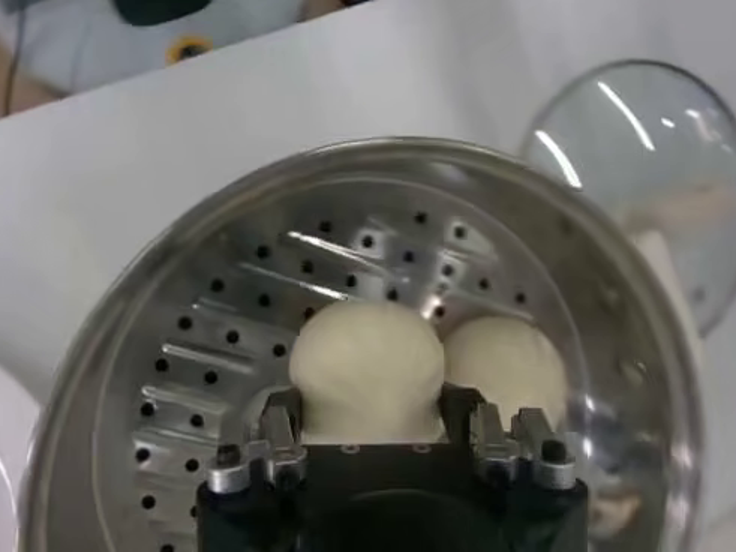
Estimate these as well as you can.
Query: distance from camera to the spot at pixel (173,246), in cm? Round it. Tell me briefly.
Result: Around 18 cm.
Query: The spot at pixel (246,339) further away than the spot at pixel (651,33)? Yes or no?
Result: No
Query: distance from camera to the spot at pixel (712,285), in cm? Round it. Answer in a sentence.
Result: The spot at pixel (712,285) sits about 52 cm away.
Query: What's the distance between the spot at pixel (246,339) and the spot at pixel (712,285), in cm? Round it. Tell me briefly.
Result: Best guess: 49 cm.
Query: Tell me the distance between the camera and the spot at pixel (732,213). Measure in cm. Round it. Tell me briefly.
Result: Approximately 52 cm.
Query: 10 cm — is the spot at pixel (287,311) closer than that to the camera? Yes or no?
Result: No
